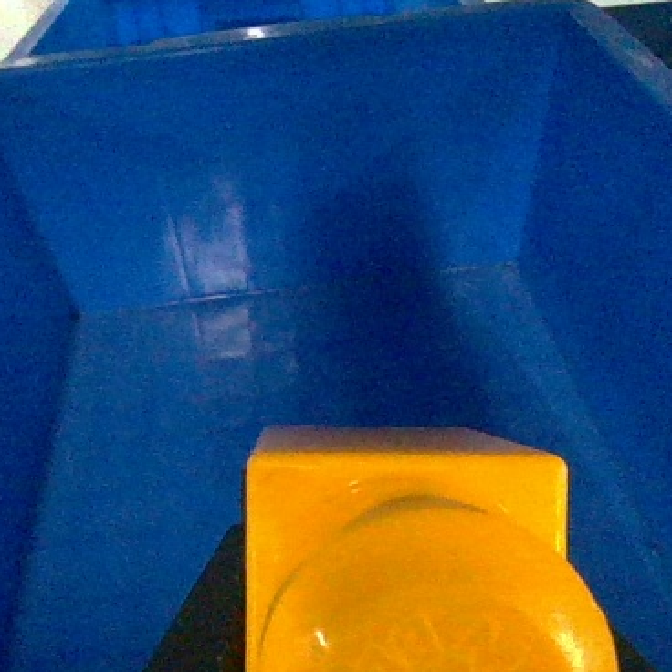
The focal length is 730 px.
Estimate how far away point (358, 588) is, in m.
0.064
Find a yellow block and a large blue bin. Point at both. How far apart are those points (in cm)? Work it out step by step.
Yellow block: at (433, 661), depth ≈ 6.0 cm
Large blue bin: at (168, 205), depth ≈ 45.9 cm
Difference across the image ≈ 16.9 cm
Depth difference = 45.9 − 6.0 = 39.9 cm
Distance = √(difference across the image² + depth difference²) = √(16.9² + 39.9²) = 43.3 cm
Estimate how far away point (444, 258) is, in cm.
49.4
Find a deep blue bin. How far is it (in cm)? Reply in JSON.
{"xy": [136, 0], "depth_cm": 76.0}
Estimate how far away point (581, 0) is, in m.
0.400
